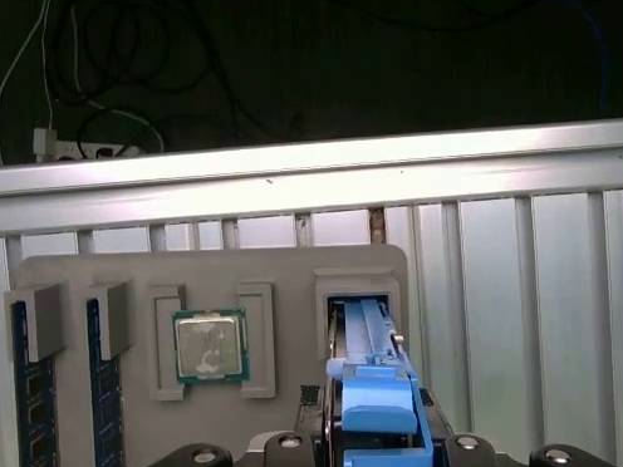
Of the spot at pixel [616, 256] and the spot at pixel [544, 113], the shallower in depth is the spot at pixel [616, 256].
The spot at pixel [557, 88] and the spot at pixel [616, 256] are 94 cm apart.
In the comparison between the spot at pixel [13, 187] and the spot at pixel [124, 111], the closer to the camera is the spot at pixel [13, 187].
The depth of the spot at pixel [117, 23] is 111 cm.
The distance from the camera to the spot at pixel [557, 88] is 106 cm.
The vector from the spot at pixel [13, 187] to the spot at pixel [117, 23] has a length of 98 cm.
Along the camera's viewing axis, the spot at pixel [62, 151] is 112 cm out.
